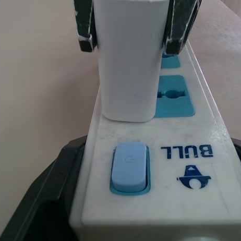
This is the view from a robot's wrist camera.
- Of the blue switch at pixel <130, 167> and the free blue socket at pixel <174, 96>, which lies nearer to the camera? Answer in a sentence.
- Looking at the blue switch at pixel <130, 167> and the free blue socket at pixel <174, 96>, the camera sits closer to the blue switch.
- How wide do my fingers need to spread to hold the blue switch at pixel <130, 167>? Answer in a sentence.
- Width-wise, the blue switch at pixel <130, 167> comes in at 1.1 centimeters.
